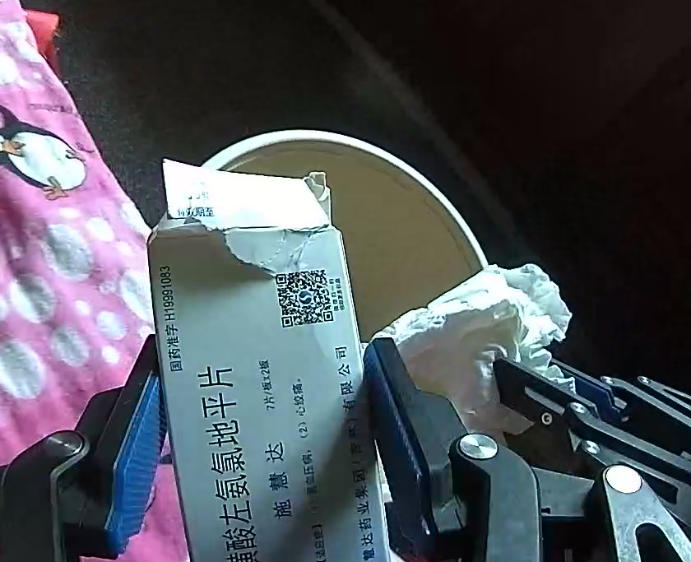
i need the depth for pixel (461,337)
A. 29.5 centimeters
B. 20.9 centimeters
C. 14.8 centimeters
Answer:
B. 20.9 centimeters
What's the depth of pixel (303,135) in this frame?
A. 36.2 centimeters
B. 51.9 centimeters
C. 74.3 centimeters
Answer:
A. 36.2 centimeters
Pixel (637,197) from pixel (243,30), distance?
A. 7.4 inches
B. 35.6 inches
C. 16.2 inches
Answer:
B. 35.6 inches
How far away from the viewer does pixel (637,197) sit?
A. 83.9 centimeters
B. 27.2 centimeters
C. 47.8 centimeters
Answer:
A. 83.9 centimeters
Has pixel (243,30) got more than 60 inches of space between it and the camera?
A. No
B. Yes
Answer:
A. No
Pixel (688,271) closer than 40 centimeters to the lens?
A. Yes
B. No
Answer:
B. No
